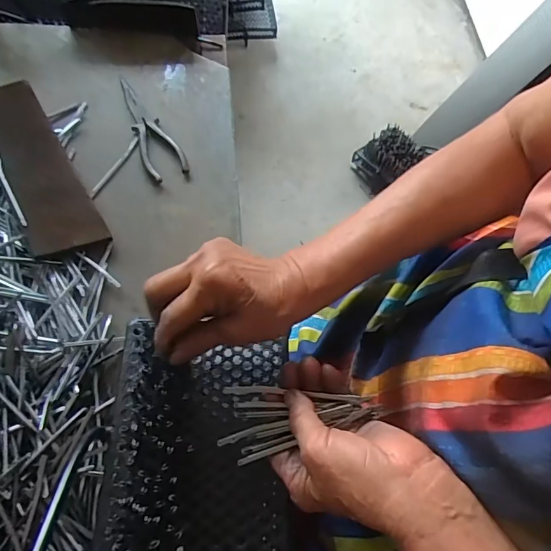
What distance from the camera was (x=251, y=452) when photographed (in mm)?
330

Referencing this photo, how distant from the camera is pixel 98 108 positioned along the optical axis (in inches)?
23.41

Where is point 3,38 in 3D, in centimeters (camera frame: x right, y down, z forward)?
(-39.6, -34.5, 64.0)

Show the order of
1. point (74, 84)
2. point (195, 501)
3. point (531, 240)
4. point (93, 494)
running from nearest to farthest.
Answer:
point (531, 240) < point (195, 501) < point (93, 494) < point (74, 84)

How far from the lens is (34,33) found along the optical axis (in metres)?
0.646

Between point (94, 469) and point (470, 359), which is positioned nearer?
point (470, 359)

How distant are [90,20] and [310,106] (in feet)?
2.537

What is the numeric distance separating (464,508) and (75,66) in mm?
691

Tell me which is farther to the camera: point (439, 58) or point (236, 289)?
point (439, 58)

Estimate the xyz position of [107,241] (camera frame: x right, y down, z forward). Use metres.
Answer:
(-0.193, -0.039, 0.506)

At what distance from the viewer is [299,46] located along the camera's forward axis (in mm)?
1382

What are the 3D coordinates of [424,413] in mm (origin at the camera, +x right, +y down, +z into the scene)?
(105, 97, 309)

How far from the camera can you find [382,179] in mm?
1075

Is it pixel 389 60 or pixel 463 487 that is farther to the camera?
pixel 389 60

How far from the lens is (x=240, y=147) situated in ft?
3.942

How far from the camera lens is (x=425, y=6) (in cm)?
152.5

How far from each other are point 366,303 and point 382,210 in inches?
5.39

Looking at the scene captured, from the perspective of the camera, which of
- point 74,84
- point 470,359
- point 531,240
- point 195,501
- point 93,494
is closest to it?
point 531,240

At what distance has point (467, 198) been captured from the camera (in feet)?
1.087

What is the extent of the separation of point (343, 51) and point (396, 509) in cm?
141.5

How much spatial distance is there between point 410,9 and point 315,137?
687 millimetres

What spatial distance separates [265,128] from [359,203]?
344mm

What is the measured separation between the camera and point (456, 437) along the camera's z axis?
0.921 ft
